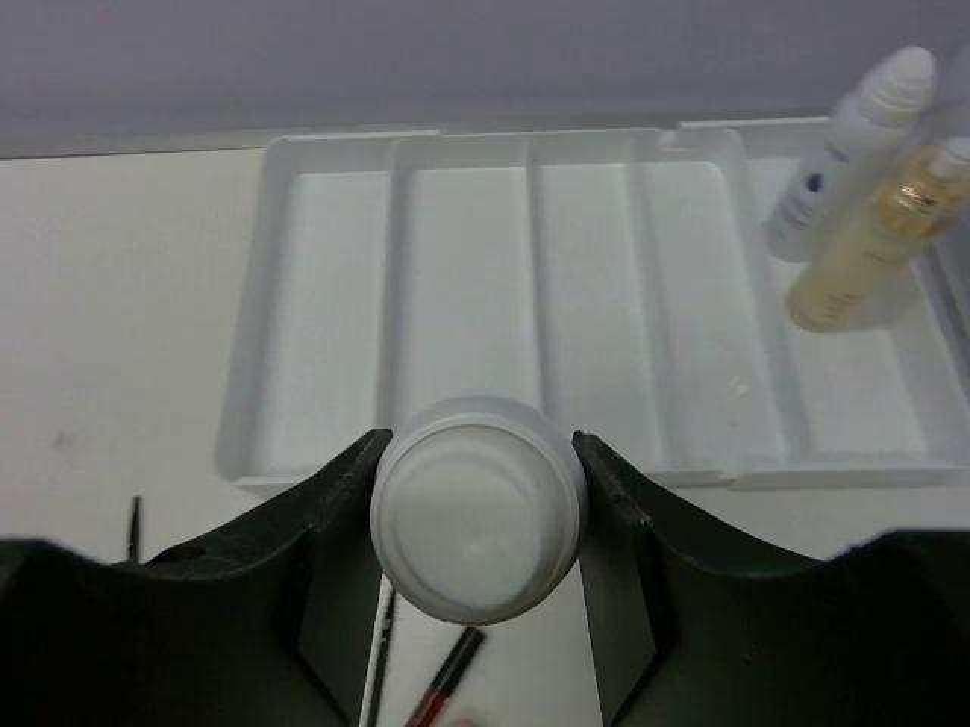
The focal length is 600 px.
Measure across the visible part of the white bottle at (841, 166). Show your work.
Real span ~ 15.3 cm
Endpoints: (781, 257), (920, 48)
Span in the image = sqrt((920 - 781)**2 + (257 - 48)**2) = 251 px
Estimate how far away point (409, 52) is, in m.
0.46
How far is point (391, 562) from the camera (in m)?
0.10
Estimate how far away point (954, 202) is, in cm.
29.4
